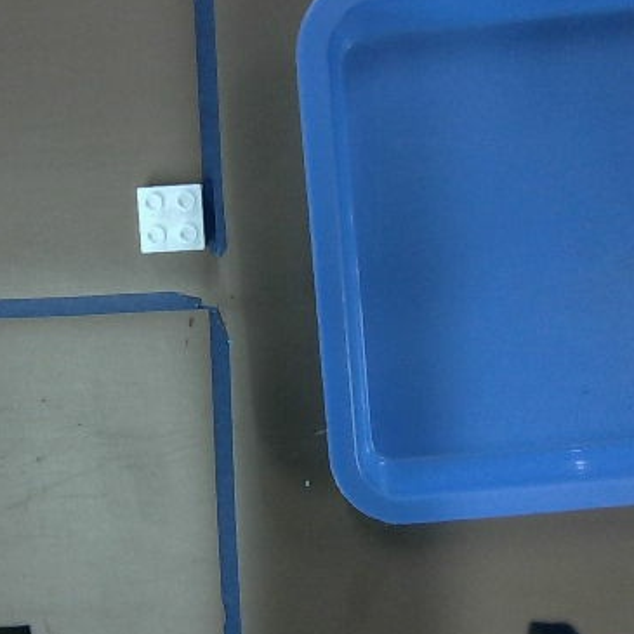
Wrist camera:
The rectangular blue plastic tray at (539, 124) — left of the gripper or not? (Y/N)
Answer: N.
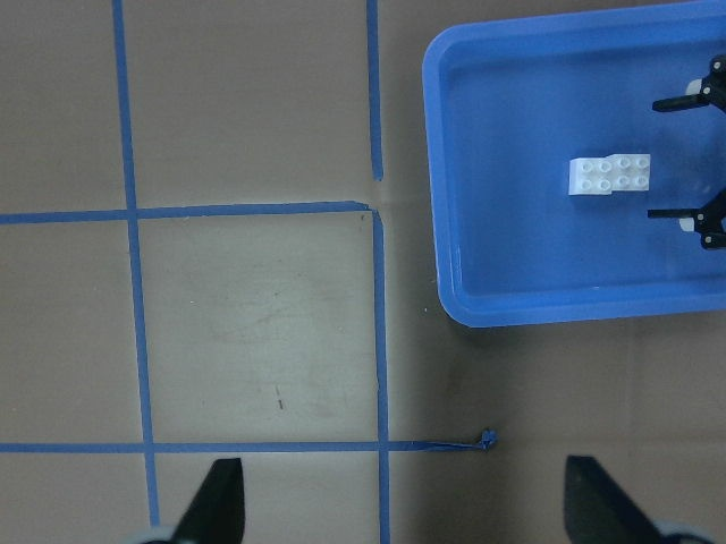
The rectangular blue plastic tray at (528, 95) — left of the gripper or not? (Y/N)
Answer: N.
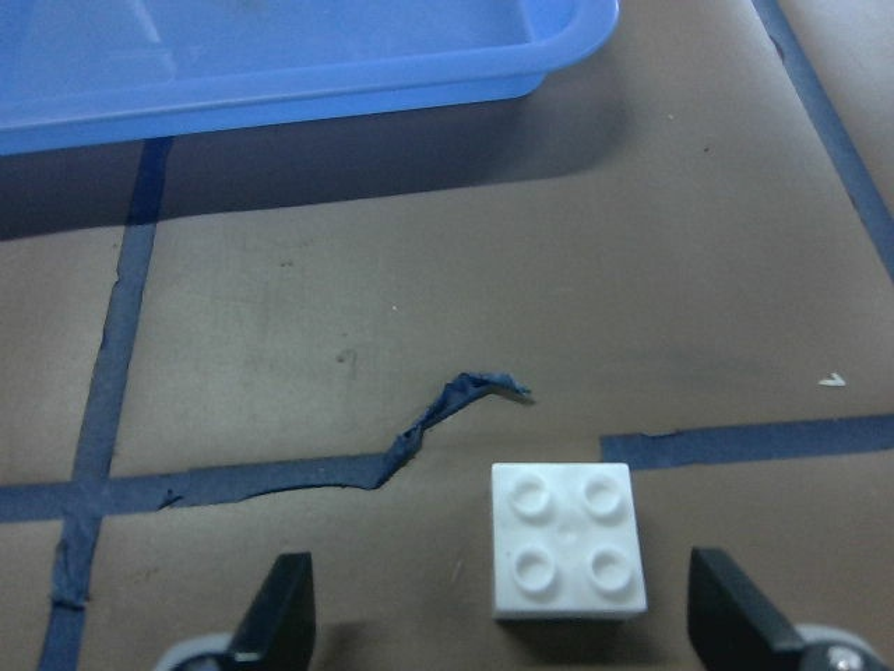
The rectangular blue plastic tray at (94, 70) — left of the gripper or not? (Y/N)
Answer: Y.
